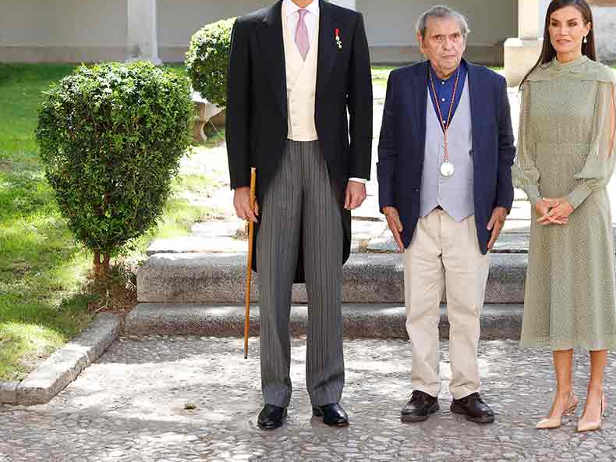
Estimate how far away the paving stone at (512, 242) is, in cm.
692.6
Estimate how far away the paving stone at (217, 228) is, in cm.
752.7
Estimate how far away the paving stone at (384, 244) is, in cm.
691.0
